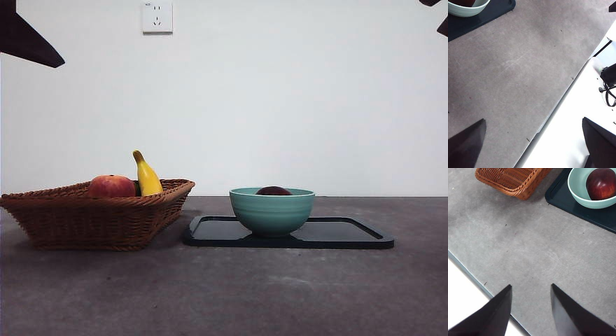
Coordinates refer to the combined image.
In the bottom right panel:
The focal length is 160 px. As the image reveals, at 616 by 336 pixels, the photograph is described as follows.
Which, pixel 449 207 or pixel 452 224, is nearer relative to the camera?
pixel 452 224

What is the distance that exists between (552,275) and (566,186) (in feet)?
0.745

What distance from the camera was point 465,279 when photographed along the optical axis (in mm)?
397

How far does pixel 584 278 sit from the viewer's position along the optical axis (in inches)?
11.92

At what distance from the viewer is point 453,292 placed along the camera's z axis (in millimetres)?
394

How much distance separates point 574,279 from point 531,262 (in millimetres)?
100

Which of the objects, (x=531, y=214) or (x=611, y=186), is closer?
(x=611, y=186)

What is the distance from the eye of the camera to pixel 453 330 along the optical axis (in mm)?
68

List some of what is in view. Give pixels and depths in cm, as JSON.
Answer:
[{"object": "plum", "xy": [601, 183], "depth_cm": 30.0}]

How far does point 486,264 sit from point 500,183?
0.813 feet

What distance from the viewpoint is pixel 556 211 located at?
37.9 cm

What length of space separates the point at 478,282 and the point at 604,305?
276 millimetres

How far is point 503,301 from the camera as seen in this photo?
0.307 feet

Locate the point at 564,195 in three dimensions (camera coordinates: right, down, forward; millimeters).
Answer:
(79, -138, 385)

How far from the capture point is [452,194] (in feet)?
1.799

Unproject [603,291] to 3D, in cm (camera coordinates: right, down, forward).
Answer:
(12.7, 7.0, 28.4)

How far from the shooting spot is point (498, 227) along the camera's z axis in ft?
1.383

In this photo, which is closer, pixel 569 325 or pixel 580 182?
pixel 569 325
